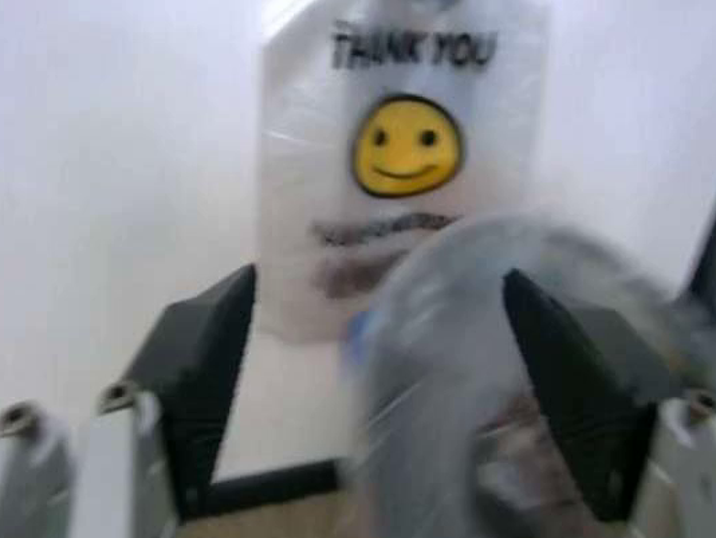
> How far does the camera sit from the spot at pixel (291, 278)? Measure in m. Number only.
0.509
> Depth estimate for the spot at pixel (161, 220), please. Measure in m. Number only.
0.454
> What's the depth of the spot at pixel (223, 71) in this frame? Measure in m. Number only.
0.418
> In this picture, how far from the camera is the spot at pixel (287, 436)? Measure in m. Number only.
0.614
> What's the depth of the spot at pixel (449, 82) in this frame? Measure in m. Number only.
0.467
